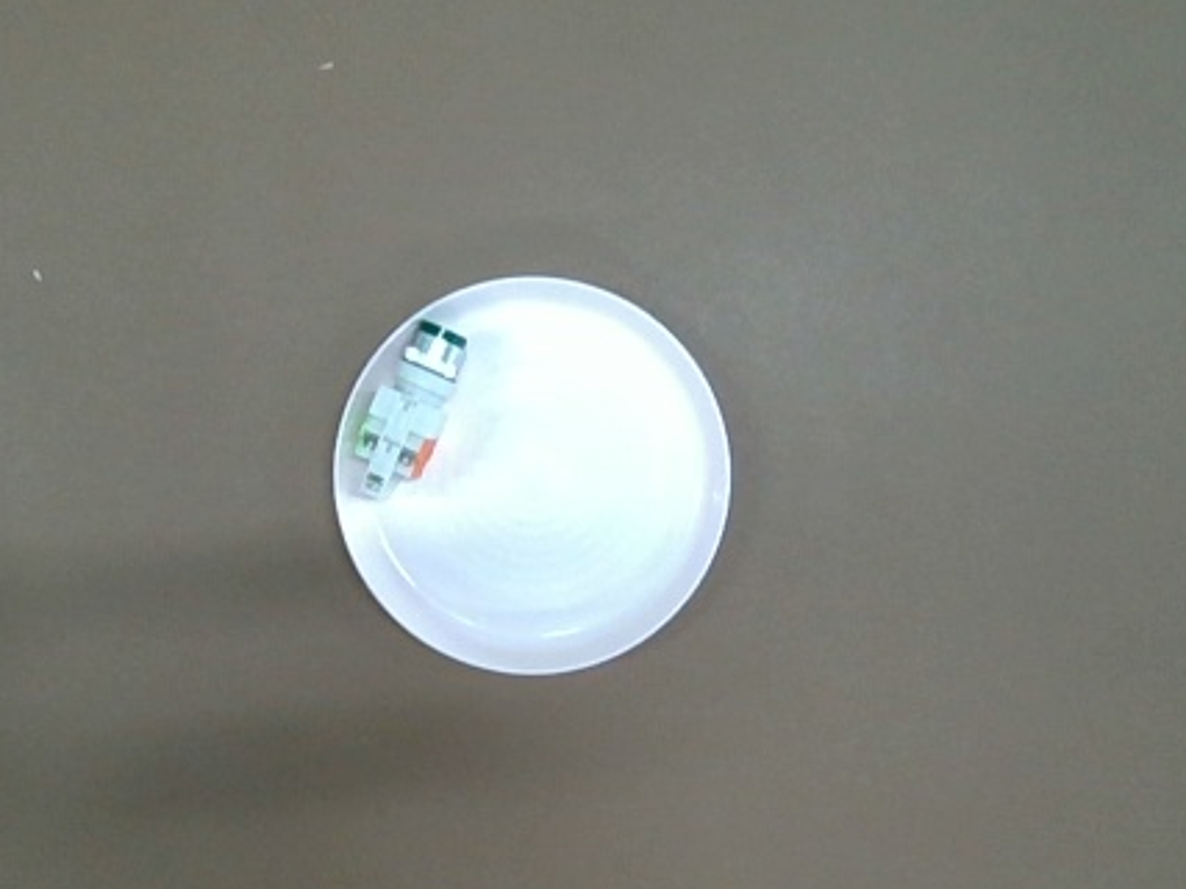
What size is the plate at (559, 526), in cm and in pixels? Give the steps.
Real span ≈ 18.4 cm
Opposite edges: (334, 476), (729, 476)
Span in pixels = 729 − 334 = 395 px
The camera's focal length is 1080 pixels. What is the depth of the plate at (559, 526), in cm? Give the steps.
Depth = focal length × real span / span in pixels = 1080 × 18.4 / 395 = 50.3 cm
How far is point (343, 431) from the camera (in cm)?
49.6
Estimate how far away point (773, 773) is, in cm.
53.5
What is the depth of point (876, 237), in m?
0.500
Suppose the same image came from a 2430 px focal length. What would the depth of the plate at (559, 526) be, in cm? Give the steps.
Depth = focal length × real span / span in pixels = 2430 × 18.4 / 395 = 113.2 cm
